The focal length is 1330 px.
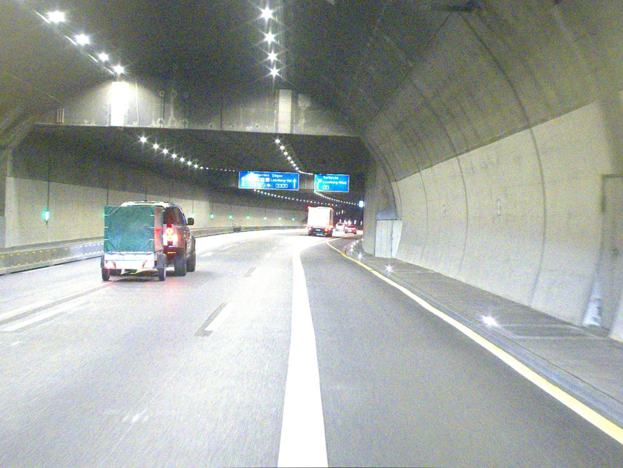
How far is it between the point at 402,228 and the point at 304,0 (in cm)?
1994

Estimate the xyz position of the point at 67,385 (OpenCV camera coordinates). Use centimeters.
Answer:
(-224, 138, 1227)

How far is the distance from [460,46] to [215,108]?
32272 mm

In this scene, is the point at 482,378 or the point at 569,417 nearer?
the point at 569,417

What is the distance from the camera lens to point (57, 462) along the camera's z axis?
8.51 metres

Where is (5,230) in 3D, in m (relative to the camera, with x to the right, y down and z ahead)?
(-12.69, -0.13, 55.48)

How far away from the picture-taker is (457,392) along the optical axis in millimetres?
12265

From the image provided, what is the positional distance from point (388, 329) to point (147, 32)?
29306 millimetres

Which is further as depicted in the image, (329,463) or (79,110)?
(79,110)

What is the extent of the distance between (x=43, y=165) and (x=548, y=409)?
5165 centimetres

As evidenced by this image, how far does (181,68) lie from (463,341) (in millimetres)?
39663

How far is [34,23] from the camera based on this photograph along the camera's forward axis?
40.0 m

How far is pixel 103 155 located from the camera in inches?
3038

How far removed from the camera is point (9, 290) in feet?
88.8

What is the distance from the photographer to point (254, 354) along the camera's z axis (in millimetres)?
15553

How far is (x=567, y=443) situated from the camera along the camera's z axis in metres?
9.47

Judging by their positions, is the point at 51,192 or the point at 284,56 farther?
the point at 51,192

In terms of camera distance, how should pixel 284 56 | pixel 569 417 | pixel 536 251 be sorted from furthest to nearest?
pixel 284 56, pixel 536 251, pixel 569 417

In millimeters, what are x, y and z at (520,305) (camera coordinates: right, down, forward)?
(3796, 1287, 24208)

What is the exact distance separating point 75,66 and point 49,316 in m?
29.9

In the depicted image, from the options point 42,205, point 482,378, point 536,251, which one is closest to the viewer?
point 482,378

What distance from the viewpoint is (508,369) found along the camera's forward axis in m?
14.3

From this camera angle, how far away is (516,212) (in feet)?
86.9
